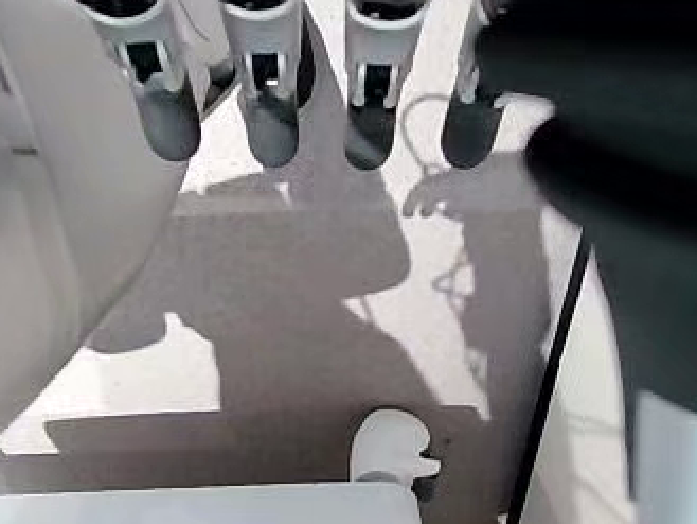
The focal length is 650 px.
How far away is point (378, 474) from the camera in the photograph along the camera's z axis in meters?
0.724

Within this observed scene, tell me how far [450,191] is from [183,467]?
1.524ft

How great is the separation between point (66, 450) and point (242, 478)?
22.4 cm

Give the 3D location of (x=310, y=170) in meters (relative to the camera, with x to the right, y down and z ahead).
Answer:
(-0.042, -0.091, 0.674)

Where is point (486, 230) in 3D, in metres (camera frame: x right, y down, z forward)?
(0.140, -0.031, 0.697)

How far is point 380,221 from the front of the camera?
693 mm

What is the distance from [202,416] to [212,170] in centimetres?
29.7

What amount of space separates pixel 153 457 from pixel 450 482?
14.84 inches

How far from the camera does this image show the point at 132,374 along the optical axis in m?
0.741

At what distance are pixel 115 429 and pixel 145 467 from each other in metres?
0.065

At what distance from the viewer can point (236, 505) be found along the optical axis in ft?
2.180

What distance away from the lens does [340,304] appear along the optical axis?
2.363 ft

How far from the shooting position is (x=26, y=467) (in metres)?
0.780

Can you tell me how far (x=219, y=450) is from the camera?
778 mm

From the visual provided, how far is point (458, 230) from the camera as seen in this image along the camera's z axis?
697mm

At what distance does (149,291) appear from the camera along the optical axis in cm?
70.8

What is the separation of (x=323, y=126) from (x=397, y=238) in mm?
138

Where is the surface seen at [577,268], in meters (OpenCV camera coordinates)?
(0.237, 0.009, 0.707)
